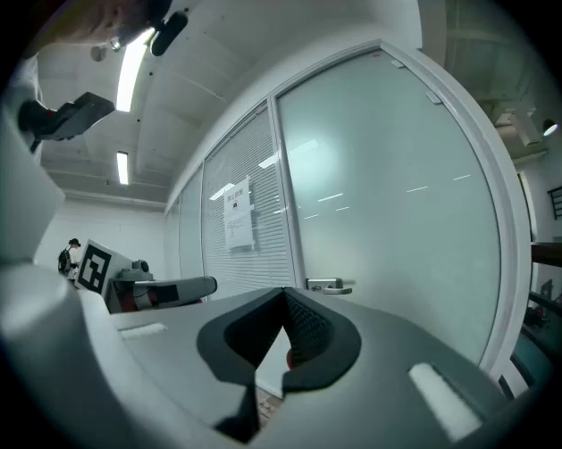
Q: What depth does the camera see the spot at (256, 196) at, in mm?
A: ~800 mm.
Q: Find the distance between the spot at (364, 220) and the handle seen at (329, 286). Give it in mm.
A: ~321 mm.
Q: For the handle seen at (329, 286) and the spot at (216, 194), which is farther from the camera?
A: The spot at (216, 194).
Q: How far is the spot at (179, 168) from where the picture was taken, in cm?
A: ~220.5 cm.
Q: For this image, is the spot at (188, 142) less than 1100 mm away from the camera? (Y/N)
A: N.
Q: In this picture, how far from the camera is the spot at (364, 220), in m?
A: ~0.502 m.
